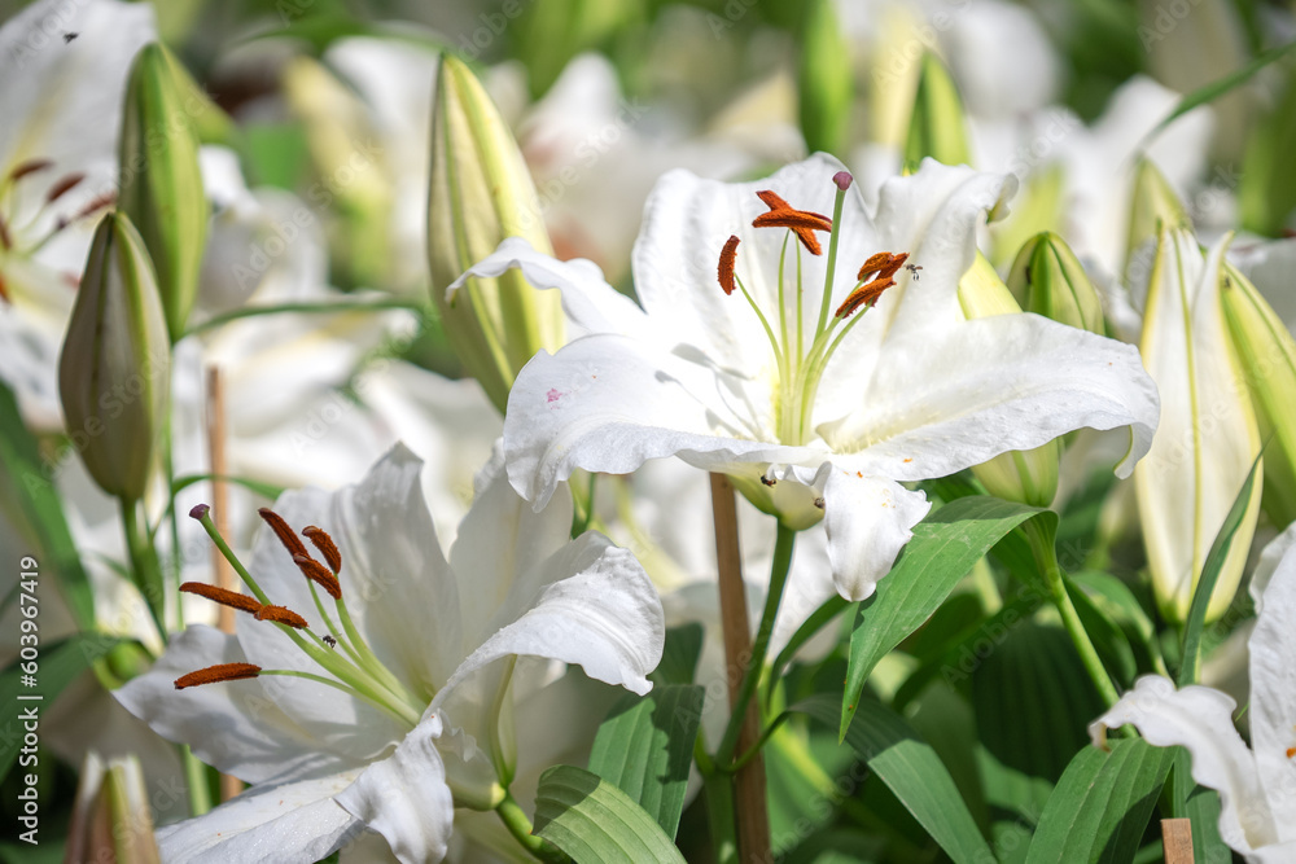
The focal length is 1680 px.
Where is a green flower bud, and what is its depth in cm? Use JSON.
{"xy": [1192, 430], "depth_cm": 49.6}
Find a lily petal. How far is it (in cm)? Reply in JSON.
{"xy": [995, 398], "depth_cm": 44.9}
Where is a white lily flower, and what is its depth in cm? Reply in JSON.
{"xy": [809, 368], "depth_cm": 48.3}
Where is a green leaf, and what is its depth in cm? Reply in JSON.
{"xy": [924, 580], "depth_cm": 43.6}
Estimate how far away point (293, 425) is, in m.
0.689
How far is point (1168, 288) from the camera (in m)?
0.494
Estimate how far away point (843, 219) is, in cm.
49.8
